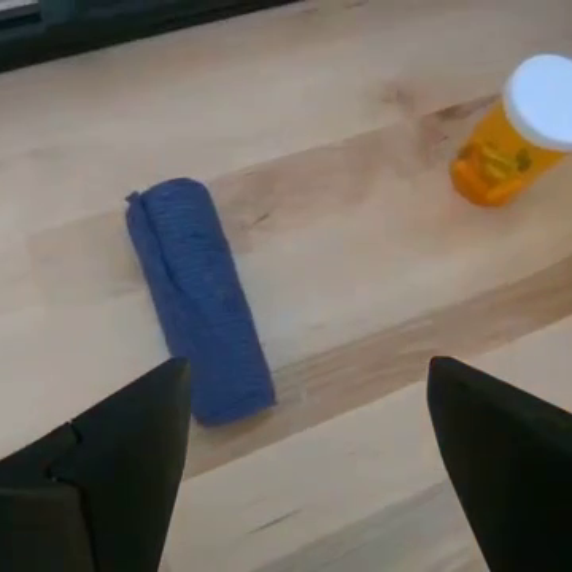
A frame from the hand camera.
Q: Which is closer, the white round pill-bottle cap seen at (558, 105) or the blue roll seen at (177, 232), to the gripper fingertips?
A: the blue roll
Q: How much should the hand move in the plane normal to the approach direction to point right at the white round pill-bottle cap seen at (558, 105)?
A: 116 mm to the right; 56 mm up
